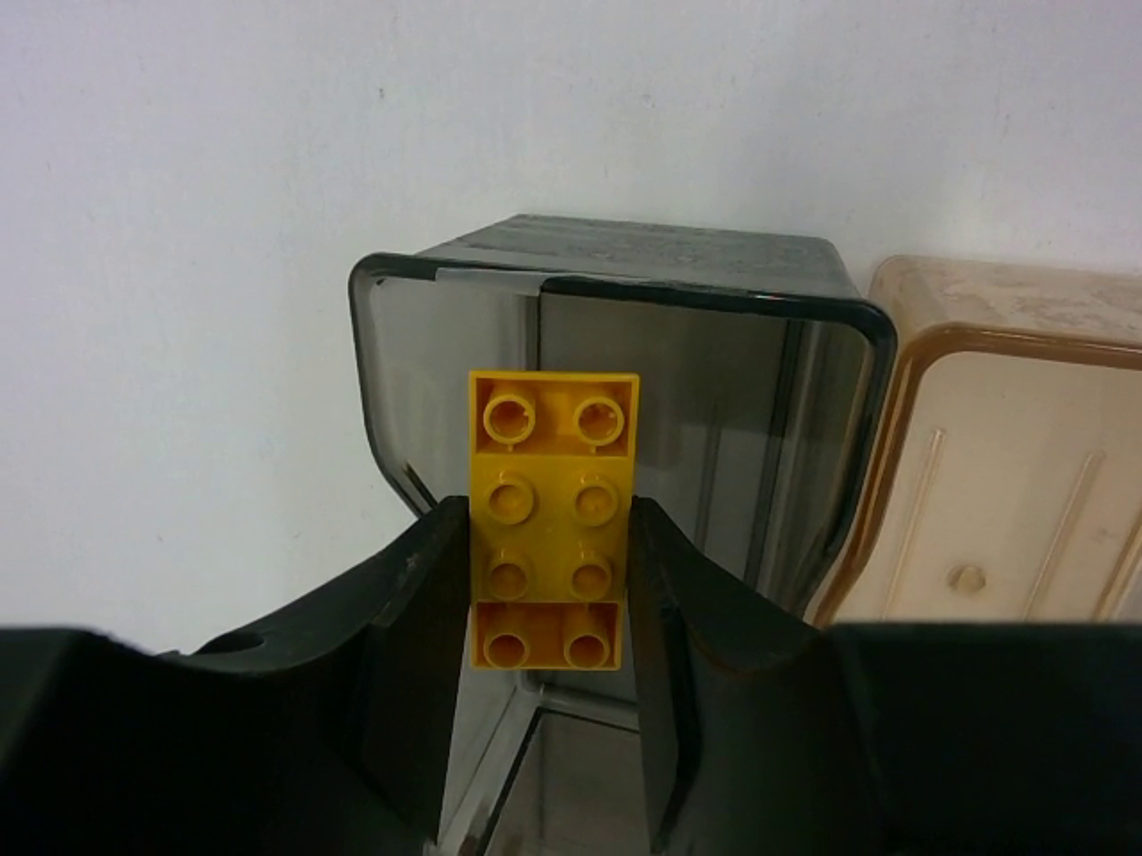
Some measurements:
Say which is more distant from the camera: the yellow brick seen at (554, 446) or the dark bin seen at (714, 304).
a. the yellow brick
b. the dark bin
a
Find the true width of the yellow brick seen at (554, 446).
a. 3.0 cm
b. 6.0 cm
a
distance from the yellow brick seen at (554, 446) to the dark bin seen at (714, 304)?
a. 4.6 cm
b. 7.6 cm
a
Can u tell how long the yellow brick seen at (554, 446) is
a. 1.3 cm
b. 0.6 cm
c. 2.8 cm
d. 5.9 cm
d
